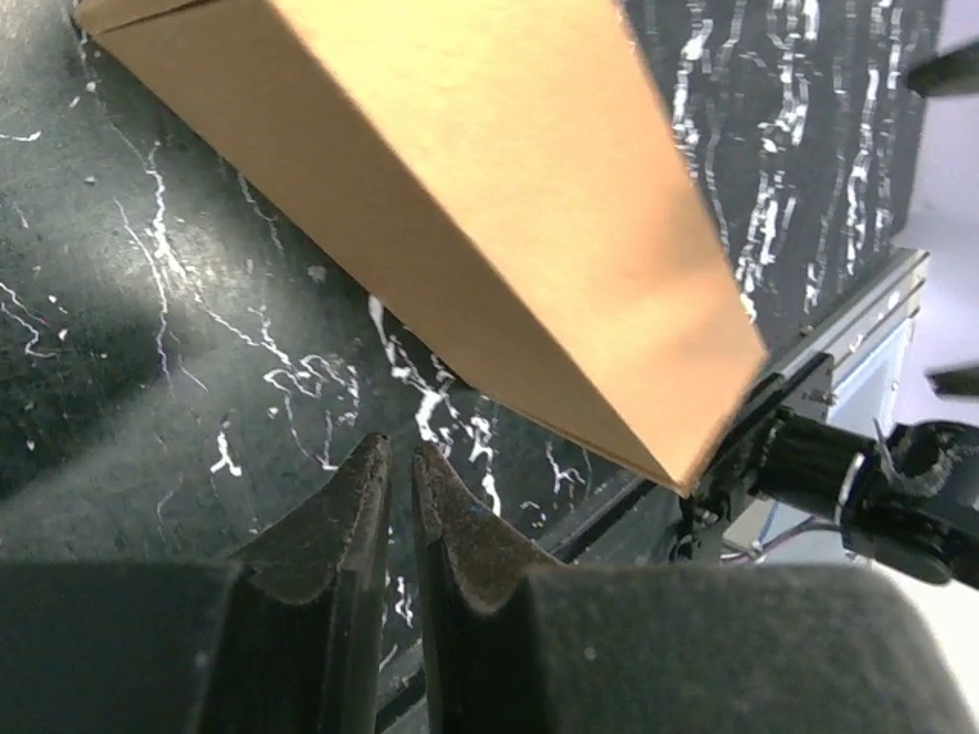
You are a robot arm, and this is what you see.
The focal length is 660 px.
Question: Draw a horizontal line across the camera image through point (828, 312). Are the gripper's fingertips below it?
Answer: yes

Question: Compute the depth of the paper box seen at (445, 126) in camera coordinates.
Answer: 0.107 meters

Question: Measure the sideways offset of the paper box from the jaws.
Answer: right by 0.008 meters

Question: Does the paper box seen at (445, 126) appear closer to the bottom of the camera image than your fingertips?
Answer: no

